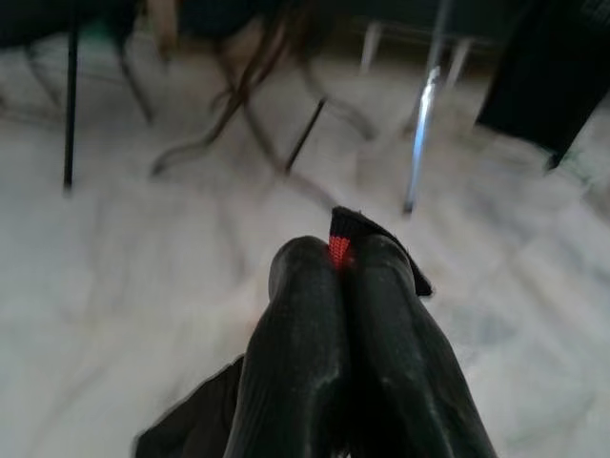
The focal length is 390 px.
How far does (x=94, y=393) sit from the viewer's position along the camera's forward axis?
29.15 inches

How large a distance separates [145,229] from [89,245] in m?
0.133

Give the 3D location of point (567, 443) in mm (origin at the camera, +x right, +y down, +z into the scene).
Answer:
(504, 417, 756)

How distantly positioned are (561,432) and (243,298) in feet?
2.297

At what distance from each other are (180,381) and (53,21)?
87.8 centimetres

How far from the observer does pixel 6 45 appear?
830mm

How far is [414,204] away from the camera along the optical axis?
3.679 feet

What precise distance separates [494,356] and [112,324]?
0.816 metres

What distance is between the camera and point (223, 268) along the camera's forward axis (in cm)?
91.8

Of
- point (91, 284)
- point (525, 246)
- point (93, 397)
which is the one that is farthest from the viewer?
point (525, 246)

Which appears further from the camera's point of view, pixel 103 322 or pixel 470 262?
pixel 470 262

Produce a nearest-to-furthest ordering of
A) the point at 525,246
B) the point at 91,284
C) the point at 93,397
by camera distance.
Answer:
1. the point at 93,397
2. the point at 91,284
3. the point at 525,246

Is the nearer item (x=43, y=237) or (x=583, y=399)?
(x=583, y=399)

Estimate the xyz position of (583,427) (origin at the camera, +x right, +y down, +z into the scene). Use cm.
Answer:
(54.5, 39.4, 77.0)

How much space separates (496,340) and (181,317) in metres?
0.688

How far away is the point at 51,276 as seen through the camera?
2.880ft

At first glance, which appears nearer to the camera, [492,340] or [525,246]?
[492,340]

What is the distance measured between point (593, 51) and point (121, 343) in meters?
1.235

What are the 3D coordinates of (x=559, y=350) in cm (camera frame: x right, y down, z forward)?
(54.6, 26.5, 84.4)

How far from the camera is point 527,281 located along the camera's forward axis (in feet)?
3.114

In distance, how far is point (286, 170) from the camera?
1.030 m

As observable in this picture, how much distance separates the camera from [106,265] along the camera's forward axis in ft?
2.957

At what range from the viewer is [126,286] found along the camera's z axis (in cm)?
87.0
